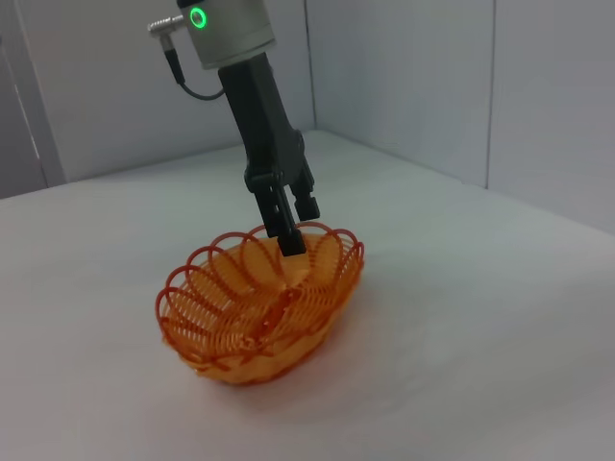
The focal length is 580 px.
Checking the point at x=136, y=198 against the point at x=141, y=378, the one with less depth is the point at x=141, y=378.
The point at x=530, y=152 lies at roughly 58 centimeters from the camera.
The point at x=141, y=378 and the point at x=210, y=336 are 6 centimeters apart.
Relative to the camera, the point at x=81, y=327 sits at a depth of 46 centimeters.
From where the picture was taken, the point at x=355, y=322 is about 43 centimeters away.
